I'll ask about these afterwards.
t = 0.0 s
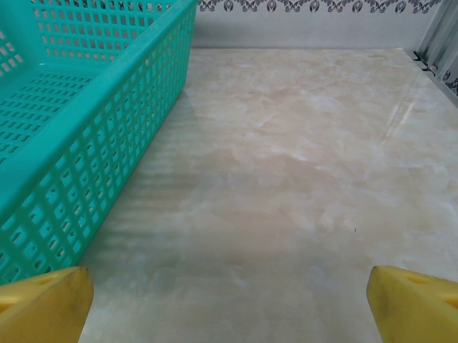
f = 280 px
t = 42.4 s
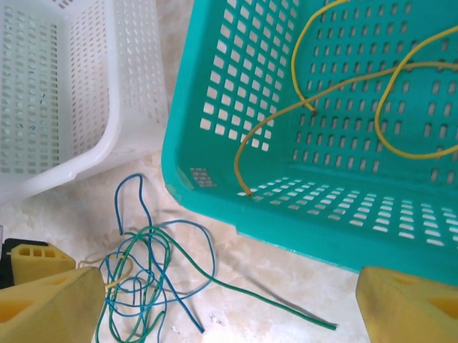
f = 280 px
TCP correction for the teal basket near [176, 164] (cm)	3.2 to the left, 0.4 up
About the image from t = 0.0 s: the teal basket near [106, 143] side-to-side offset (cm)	7.1 to the left
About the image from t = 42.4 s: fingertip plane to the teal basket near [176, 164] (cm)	8.7
